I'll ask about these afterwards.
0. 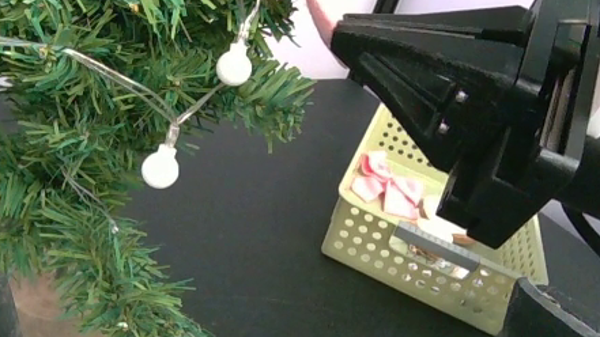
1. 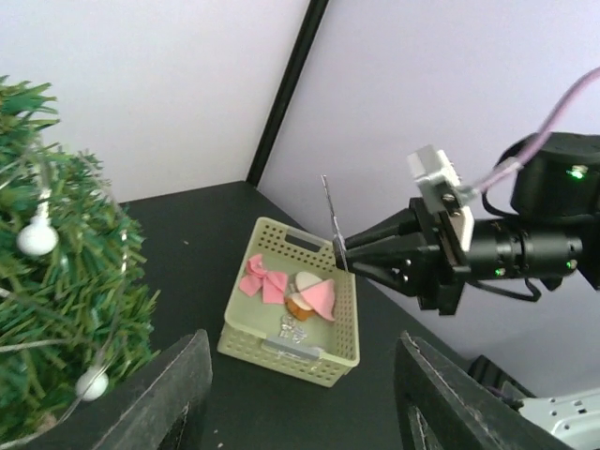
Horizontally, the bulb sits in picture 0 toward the left.
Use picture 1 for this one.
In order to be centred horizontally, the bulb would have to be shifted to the right.
